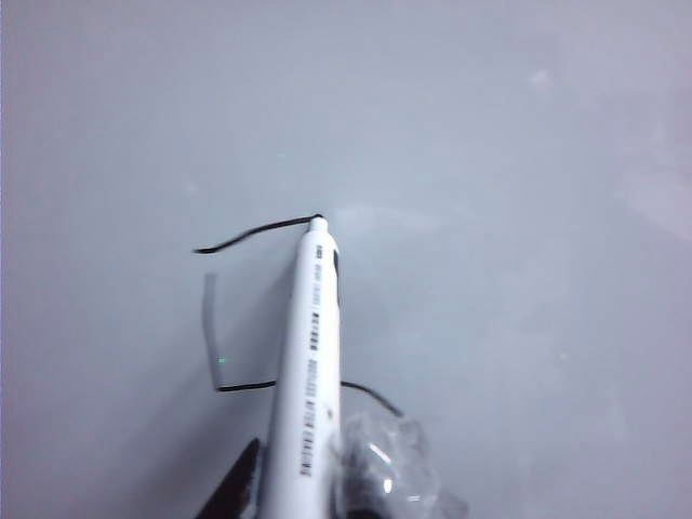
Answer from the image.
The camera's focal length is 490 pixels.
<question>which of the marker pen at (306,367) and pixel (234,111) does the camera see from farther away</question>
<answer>pixel (234,111)</answer>
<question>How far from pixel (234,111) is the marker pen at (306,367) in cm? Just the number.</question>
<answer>12.7</answer>
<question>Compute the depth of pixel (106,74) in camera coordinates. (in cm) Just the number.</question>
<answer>20.3</answer>
